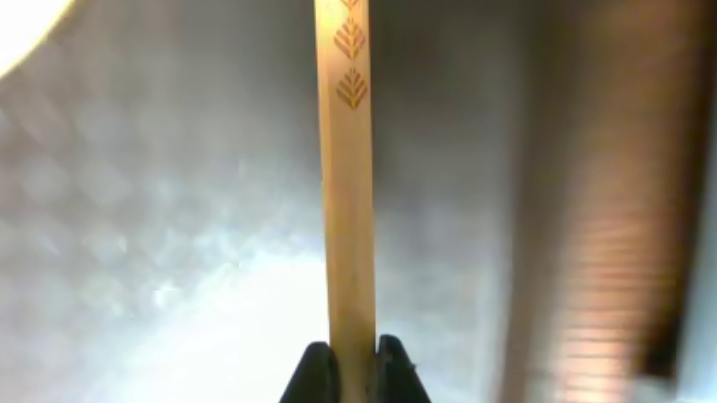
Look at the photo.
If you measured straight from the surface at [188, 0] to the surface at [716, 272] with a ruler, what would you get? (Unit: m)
0.18
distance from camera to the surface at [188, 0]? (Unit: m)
0.17
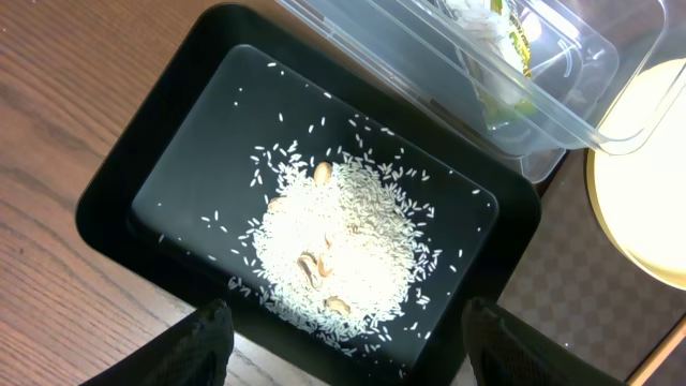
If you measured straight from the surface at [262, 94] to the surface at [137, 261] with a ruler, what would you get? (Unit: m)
0.15
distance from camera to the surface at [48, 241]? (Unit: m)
0.26
